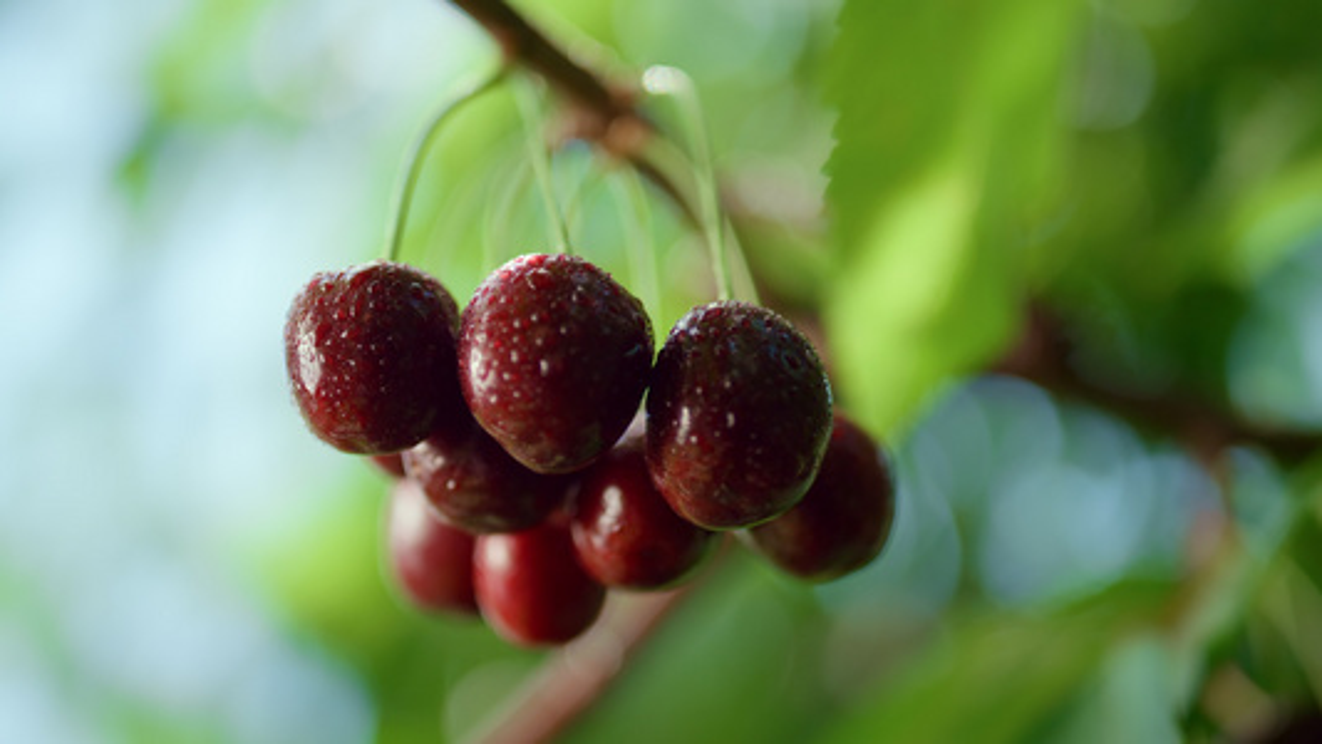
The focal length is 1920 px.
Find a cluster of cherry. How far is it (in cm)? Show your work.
Location: (569, 437)
Edges: (291, 378), (891, 502)
Span in the image = √((891 - 291)² + (502 - 378)²) = 613 px
Actual span ≈ 6.8 cm
Distance = focal length · actual span / span in the image = 1920 · 6.8 / 613 = 21.3 cm
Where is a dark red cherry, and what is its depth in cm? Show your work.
Location: (735, 415)
Edges: (727, 527), (745, 303)
Span in the image = √((745 - 727)² + (527 - 303)²) = 225 px
Actual span ≈ 2.4 cm
Distance = focal length · actual span / span in the image = 1920 · 2.4 / 225 = 20.5 cm
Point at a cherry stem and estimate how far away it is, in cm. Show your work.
Location: (703, 162)
Edges: (670, 68), (732, 296)
Span in the image = √((732 - 670)² + (296 - 68)²) = 236 px
Actual span ≈ 3.1 cm
Distance = focal length · actual span / span in the image = 1920 · 3.1 / 236 = 25.2 cm
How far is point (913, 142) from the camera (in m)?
0.27
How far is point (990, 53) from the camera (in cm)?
26.6
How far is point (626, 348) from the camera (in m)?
0.21
